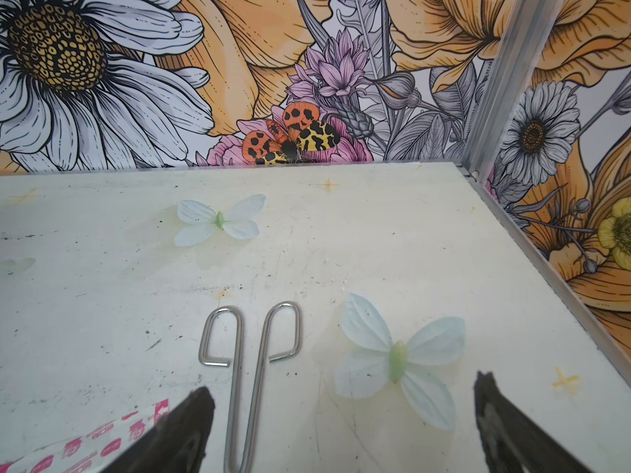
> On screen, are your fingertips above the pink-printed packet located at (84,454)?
yes
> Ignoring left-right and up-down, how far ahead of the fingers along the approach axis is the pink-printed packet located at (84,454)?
~3.0 cm
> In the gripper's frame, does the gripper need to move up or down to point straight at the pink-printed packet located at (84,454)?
down
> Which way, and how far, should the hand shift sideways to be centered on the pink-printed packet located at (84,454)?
15.6 cm left
